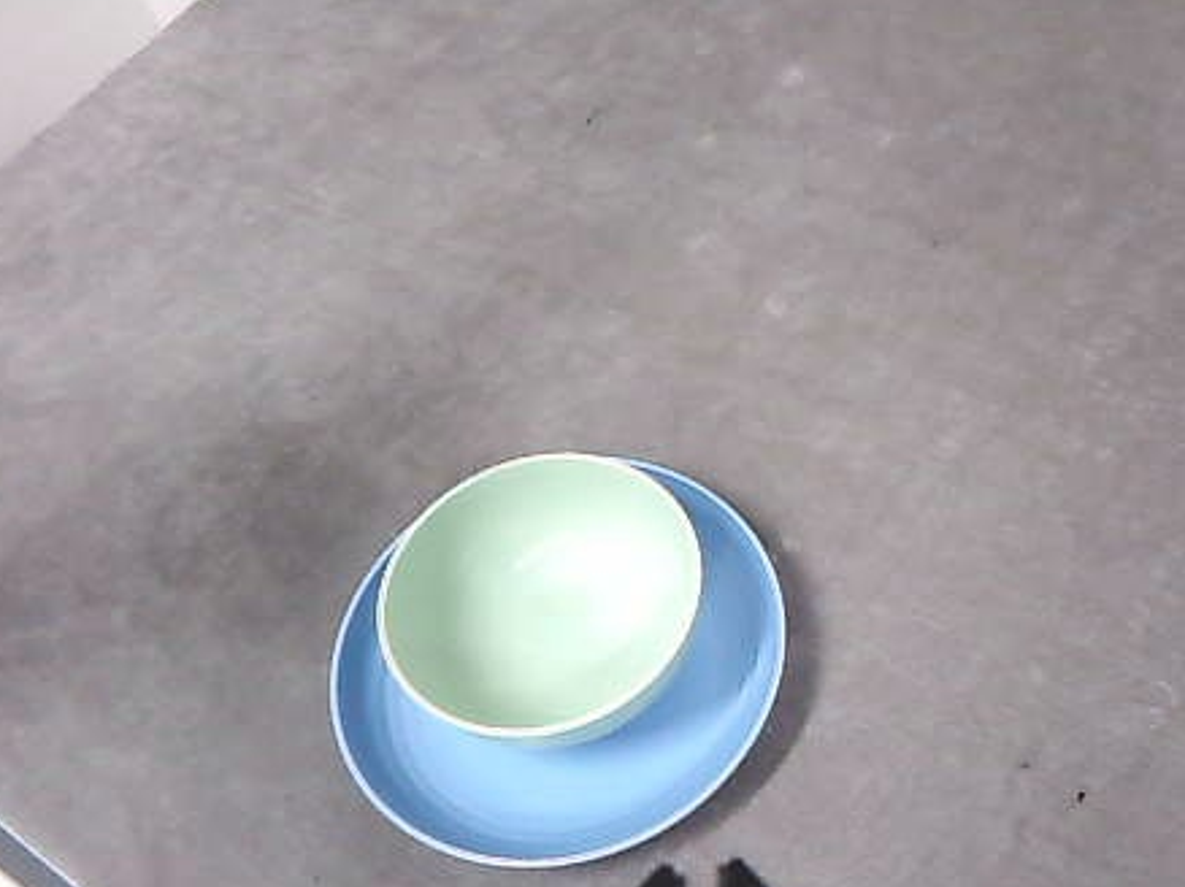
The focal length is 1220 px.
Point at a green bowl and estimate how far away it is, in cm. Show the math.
Pixel: (539, 596)
Edges: (380, 597), (699, 597)
Apparent size = 699 − 380 = 319 px
Physical size ≈ 13.3 cm
Distance from the camera = focal length × physical size ÷ apparent size = 1220 × 13.3 ÷ 319 = 50.9 cm
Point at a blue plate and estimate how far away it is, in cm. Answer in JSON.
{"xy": [485, 799], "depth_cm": 50.8}
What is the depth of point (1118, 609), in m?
0.515
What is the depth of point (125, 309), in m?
0.692
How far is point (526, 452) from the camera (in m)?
0.605
